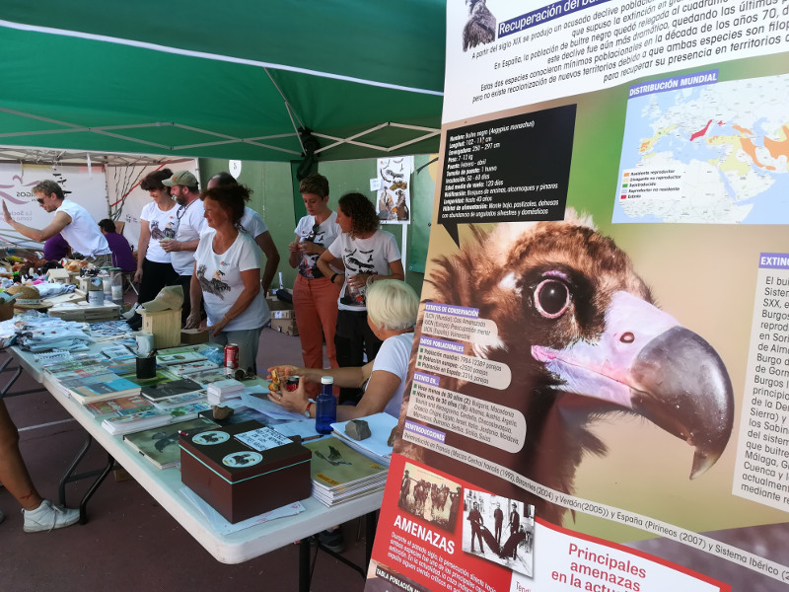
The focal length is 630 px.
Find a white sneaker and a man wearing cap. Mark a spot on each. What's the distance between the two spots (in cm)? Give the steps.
White sneaker: pixel (48, 517), depth: about 265.1 cm
Man wearing cap: pixel (184, 228), depth: about 403.0 cm
Difference in the image plane: about 136.6 cm
Depth difference = 403.0 - 265.1 = 137.9 cm
Straight-line distance = sqrt(difference in the image plane^2 + depth difference^2) = sqrt(136.6^2 + 137.9^2) = 194.1 cm
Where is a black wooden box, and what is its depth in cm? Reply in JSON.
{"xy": [244, 472], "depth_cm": 151.3}
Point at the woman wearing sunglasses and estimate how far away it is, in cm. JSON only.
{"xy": [312, 277], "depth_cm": 382.3}
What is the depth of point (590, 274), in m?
1.16
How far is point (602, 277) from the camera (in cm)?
115.1
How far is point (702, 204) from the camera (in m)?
1.06
